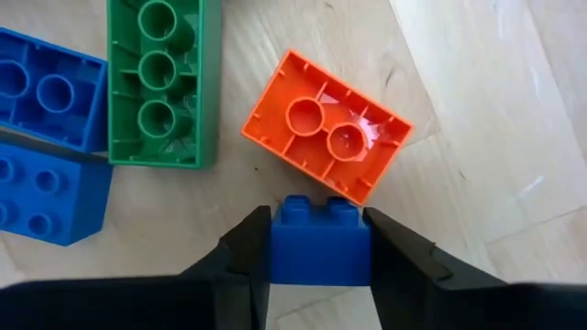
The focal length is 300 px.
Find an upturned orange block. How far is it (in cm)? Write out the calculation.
Location: (328, 126)
Edges: (264, 90), (387, 165)
Apparent size = √((387 − 264)² + (165 − 90)²) = 144 px
Real size ≈ 4.6 cm
Depth = focal length × real size / apparent size = 300 × 4.6 / 144 = 9.6 cm
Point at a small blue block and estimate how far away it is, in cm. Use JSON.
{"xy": [319, 242], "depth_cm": 8.8}
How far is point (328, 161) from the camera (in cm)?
9.6
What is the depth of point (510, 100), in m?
0.11
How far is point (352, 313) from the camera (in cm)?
12.5
